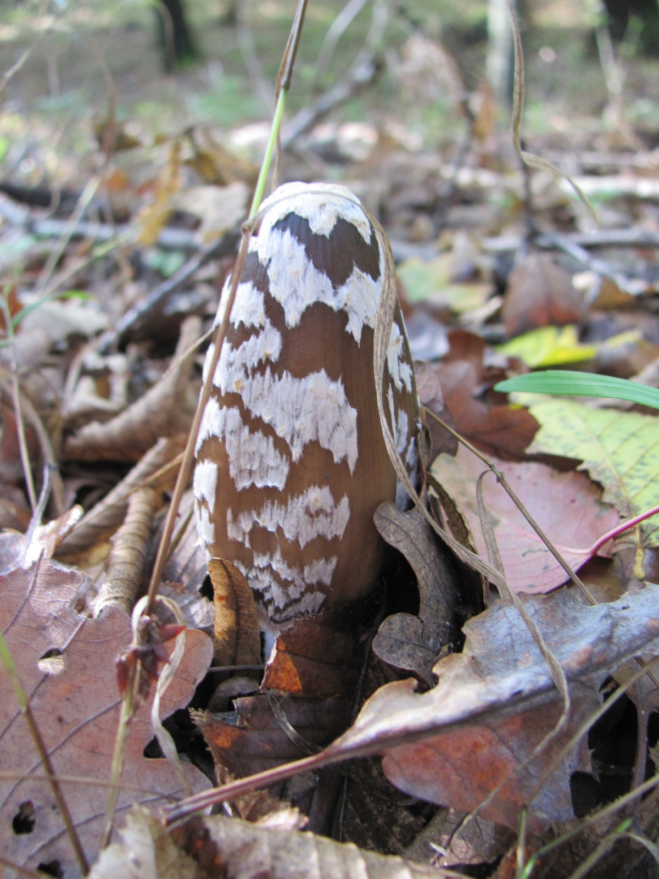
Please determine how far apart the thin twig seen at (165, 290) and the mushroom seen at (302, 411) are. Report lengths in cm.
13.8 cm
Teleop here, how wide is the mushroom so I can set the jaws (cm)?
3.9 cm
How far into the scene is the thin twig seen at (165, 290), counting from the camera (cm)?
27.6 cm
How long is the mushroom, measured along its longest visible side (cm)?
8.0 cm
